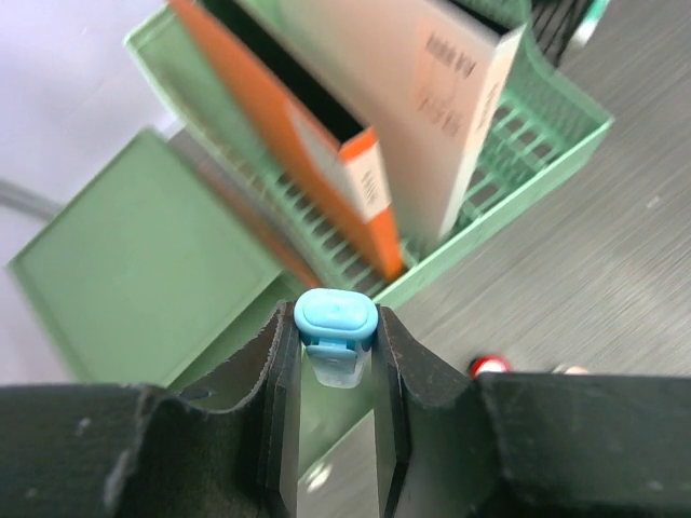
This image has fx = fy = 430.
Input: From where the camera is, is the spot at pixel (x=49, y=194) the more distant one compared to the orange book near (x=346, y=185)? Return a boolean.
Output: True
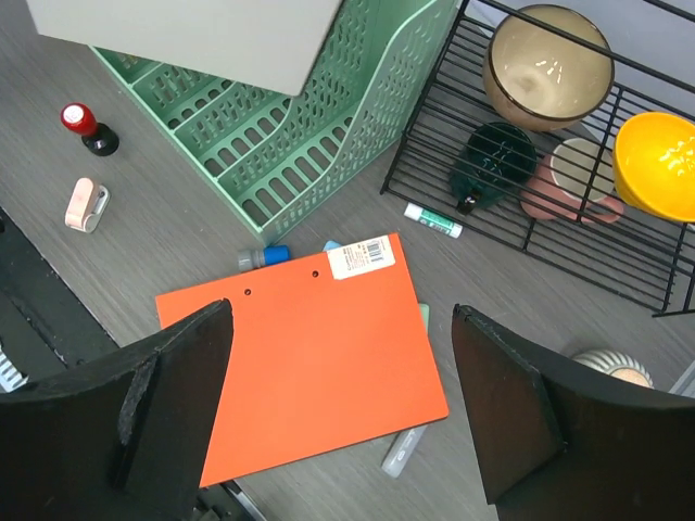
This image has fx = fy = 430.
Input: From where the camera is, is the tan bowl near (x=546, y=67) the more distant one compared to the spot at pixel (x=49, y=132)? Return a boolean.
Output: False
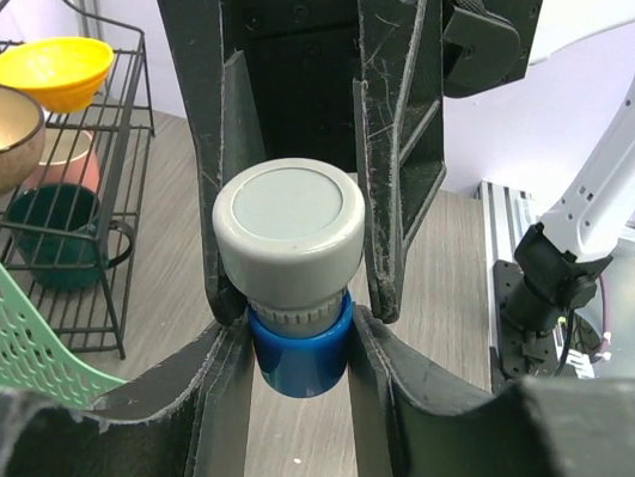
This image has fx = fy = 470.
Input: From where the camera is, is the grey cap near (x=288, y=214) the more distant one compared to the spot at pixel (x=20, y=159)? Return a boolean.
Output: False
